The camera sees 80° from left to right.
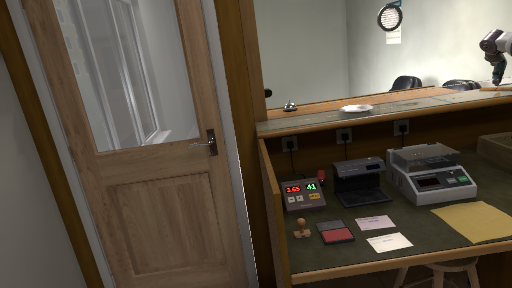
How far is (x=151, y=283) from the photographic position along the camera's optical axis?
1.83 metres

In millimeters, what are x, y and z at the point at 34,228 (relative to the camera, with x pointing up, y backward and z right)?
(-407, -1462, -1067)

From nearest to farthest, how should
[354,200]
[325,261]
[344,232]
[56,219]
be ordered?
[325,261] → [344,232] → [354,200] → [56,219]

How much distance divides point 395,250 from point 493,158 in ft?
2.87

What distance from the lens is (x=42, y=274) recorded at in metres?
1.47

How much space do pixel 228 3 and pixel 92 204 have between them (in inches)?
49.92

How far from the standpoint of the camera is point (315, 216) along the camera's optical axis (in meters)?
1.26

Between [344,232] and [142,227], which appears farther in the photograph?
[142,227]

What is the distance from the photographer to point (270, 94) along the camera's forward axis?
1.60 m

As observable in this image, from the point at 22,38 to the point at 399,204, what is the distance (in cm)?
181.6

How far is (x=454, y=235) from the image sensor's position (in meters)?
1.04

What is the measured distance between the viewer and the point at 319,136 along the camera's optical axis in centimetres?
165.1

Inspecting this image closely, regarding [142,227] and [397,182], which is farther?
[142,227]

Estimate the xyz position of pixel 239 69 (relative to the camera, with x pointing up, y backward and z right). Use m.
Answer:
(0.370, -1.505, -0.082)

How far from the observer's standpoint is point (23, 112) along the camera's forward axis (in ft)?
4.91

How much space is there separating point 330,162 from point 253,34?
0.80m

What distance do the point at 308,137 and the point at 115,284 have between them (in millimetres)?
1427

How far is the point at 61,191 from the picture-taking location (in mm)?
1628

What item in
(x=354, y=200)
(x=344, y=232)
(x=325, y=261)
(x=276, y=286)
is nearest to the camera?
(x=325, y=261)

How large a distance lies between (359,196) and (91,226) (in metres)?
1.42

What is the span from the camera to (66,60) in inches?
56.47

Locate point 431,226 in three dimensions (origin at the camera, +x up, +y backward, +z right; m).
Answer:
(-0.299, -1.099, 0.636)
